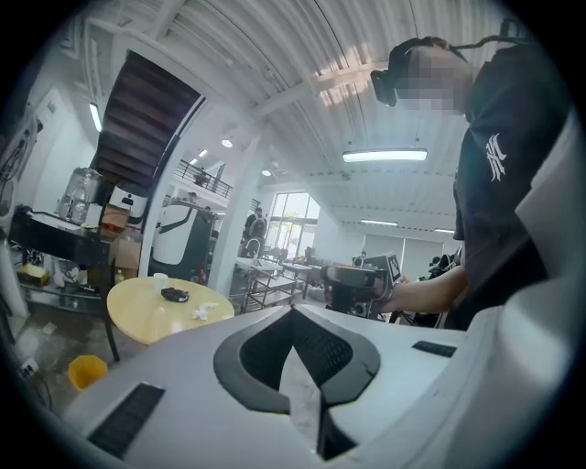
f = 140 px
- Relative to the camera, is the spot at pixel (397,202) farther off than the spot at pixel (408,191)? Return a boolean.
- True
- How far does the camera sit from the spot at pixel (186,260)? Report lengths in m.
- It's roughly 1.51 metres from the lens.
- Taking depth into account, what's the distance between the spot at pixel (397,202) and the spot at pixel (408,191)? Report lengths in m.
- My estimate is 0.65 metres.
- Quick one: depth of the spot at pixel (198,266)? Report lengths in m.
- That's 1.64 metres.
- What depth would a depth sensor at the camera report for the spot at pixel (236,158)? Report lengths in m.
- The spot at pixel (236,158) sits about 6.48 metres away.
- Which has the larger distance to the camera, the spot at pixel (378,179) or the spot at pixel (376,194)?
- I'd go with the spot at pixel (376,194).
